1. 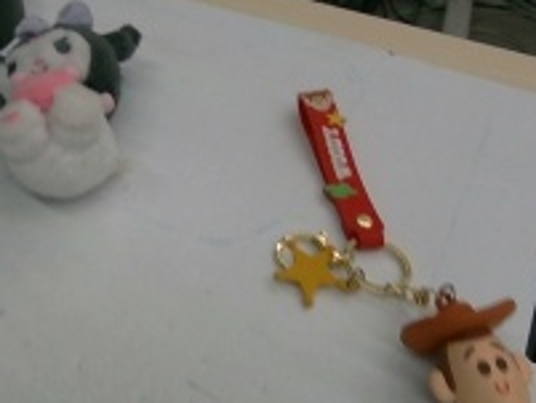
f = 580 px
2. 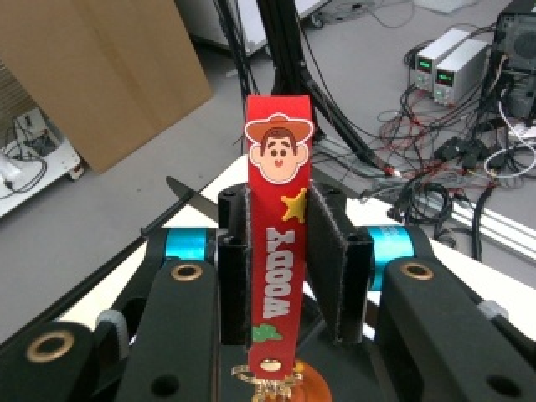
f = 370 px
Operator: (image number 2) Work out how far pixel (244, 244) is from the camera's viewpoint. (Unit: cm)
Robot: 7.6 centimetres
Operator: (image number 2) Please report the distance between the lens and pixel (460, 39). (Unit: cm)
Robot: 143.2 centimetres
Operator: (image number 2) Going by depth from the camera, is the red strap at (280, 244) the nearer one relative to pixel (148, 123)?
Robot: yes
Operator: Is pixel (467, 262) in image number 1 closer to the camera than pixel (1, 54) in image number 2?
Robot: yes
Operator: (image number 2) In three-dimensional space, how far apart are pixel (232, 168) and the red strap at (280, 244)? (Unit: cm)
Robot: 47.6 centimetres
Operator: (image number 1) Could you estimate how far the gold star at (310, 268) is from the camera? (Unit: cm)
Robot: 24.7 centimetres
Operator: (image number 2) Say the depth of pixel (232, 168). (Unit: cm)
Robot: 57.3 centimetres
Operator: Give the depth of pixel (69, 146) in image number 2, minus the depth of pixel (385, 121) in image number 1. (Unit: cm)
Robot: 150.0 centimetres
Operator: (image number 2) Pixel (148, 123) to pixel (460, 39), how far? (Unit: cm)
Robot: 139.3 centimetres
